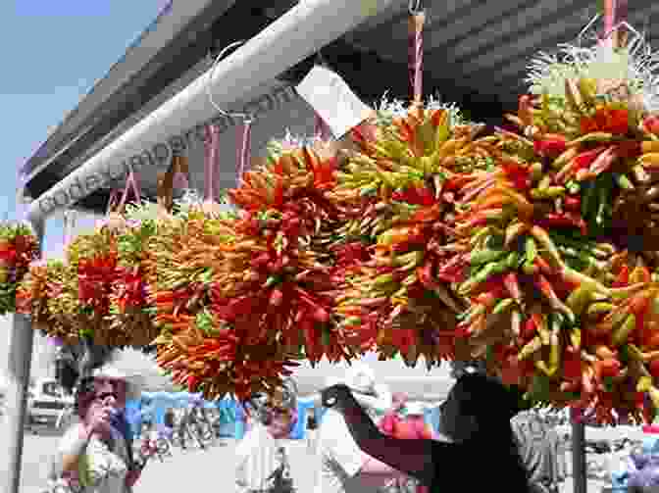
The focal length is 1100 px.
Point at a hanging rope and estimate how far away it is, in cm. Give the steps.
Location: (211, 163)
Edges: (211, 199), (212, 124)
Span in the image = sqrt((212 - 211)**2 + (199 - 124)**2) = 75 px
True span ~ 19.5 cm
Distance from the camera = focal length * true span / span in the image = 1100 * 19.5 / 75 = 286.0 cm
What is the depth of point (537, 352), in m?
1.582
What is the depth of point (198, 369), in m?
2.220
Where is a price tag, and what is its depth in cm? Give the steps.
Location: (332, 100)
Edges: (307, 73), (357, 124)
Span in the image = sqrt((357 - 307)**2 + (124 - 73)**2) = 71 px
True span ~ 14.1 cm
Distance from the camera = focal length * true span / span in the image = 1100 * 14.1 / 71 = 218.5 cm
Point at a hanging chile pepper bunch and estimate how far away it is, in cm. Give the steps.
Location: (407, 225)
Edges: (389, 357), (419, 106)
Span in the image = sqrt((419 - 389)**2 + (357 - 106)**2) = 253 px
True span ~ 41.5 cm
Distance from the camera = focal length * true span / span in the image = 1100 * 41.5 / 253 = 180.4 cm
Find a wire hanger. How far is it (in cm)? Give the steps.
Location: (210, 86)
Edges: (220, 51), (230, 117)
Span in the image = sqrt((230 - 220)**2 + (117 - 51)**2) = 67 px
True span ~ 15.5 cm
Distance from the camera = focal length * true span / span in the image = 1100 * 15.5 / 67 = 254.5 cm
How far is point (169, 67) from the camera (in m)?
3.390
